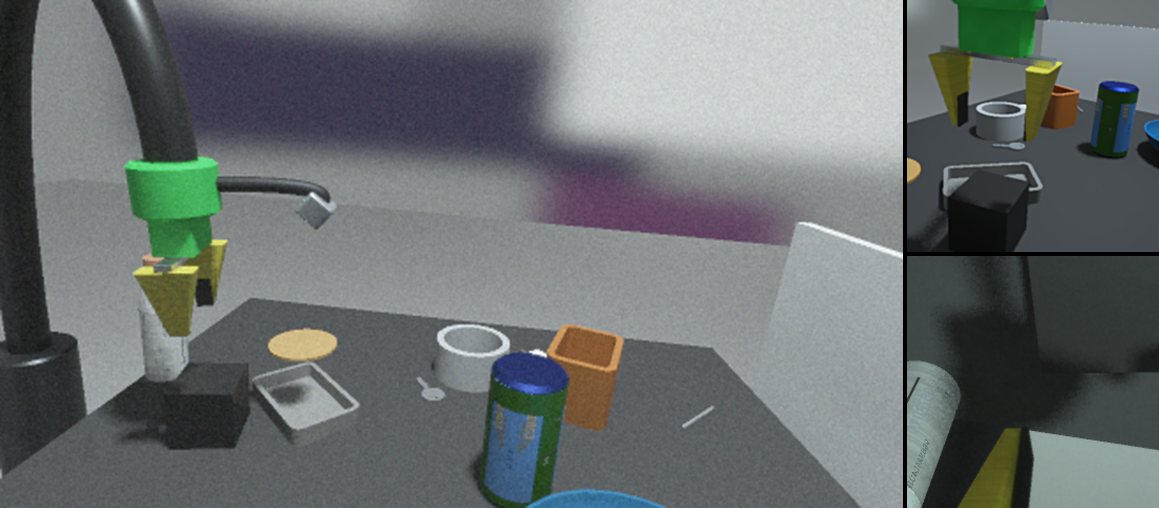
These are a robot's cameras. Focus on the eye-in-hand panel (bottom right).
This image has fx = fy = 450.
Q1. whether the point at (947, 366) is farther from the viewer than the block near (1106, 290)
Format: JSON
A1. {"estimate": true}

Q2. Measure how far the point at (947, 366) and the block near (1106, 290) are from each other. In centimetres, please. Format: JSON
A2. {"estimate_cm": 14}

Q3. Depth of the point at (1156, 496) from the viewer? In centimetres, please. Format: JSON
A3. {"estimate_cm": 137}

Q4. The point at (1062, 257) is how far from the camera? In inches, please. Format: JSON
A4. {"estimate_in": 7}

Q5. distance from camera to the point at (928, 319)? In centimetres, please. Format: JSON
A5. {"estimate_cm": 26}

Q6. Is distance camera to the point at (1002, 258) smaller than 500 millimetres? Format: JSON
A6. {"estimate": true}

